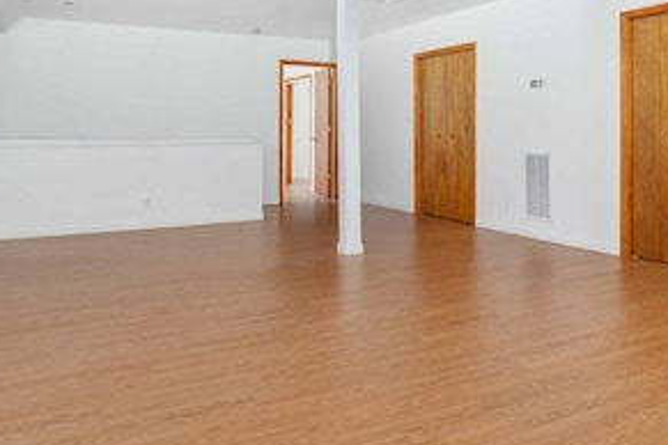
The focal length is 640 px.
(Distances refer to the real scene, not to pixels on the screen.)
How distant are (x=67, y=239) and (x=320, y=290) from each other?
366 centimetres

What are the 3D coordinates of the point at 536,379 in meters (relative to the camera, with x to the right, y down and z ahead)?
(0.94, 0.71, 2.92)

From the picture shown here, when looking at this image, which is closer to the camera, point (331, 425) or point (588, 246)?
point (331, 425)

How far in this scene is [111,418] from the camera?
112 inches

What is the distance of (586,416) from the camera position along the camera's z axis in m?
2.54

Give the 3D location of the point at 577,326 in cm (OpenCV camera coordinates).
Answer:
(143, 60, 363)

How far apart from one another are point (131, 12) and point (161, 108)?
1.71 meters

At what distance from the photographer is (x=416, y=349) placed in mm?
3409

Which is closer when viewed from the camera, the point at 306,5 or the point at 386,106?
the point at 306,5

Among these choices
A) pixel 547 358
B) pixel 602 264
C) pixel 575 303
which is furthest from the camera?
pixel 602 264

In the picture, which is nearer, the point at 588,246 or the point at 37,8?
the point at 588,246

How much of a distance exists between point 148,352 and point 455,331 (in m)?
1.63

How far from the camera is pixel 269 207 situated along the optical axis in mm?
9695

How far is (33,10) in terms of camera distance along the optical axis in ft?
26.5

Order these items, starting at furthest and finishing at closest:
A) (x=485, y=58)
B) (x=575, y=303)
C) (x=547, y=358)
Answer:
(x=485, y=58)
(x=575, y=303)
(x=547, y=358)

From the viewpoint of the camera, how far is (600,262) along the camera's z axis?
5.29 metres

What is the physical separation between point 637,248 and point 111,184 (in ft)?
18.7

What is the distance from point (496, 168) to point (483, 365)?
4329 millimetres

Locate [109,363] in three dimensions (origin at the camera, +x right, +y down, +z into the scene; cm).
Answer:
(-106, 66, 350)

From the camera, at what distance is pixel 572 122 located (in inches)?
233

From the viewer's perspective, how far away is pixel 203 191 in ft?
27.1

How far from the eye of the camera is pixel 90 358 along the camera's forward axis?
3.59 m

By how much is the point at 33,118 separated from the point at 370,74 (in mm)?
4557
